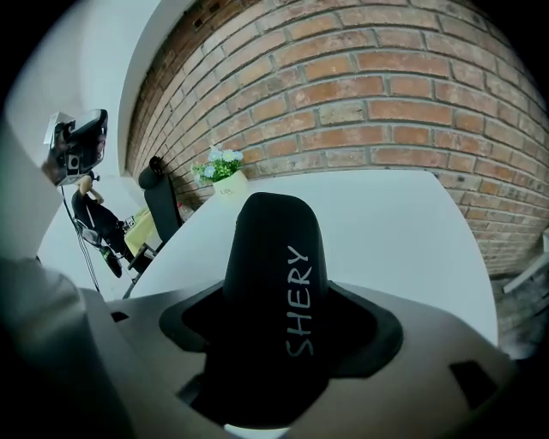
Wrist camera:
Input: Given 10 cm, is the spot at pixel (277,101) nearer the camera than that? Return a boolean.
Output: false
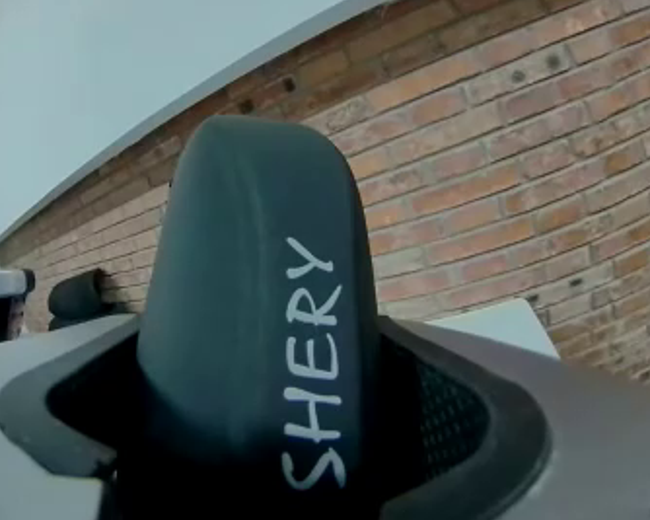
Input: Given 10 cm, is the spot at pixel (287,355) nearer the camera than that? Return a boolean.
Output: true
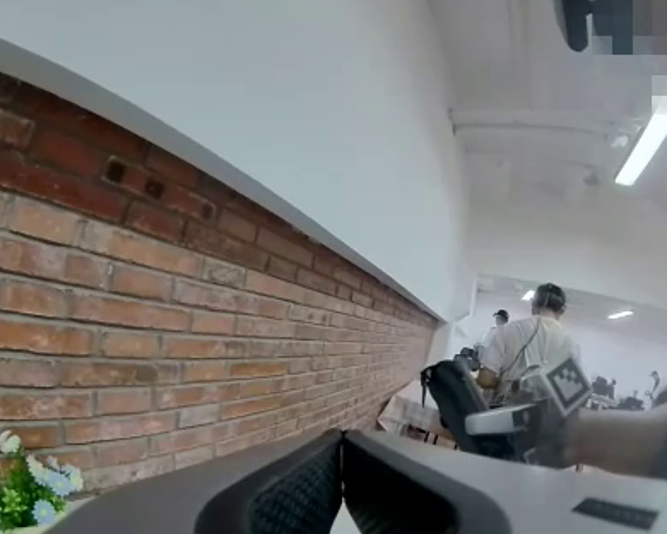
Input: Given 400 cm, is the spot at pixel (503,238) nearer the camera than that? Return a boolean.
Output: true
